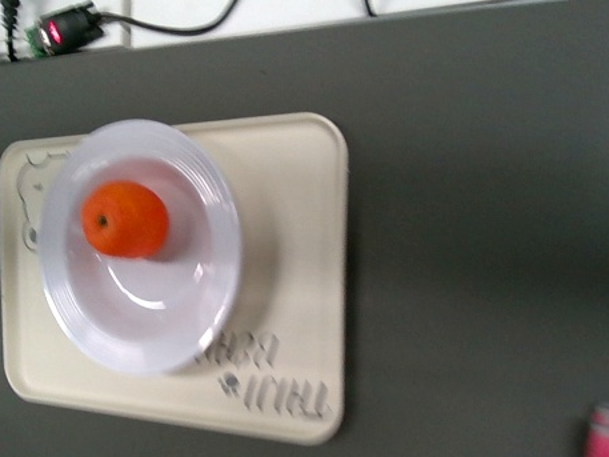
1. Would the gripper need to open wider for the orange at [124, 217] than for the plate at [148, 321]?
no
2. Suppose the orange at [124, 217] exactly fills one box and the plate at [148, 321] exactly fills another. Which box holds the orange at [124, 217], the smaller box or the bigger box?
the smaller box
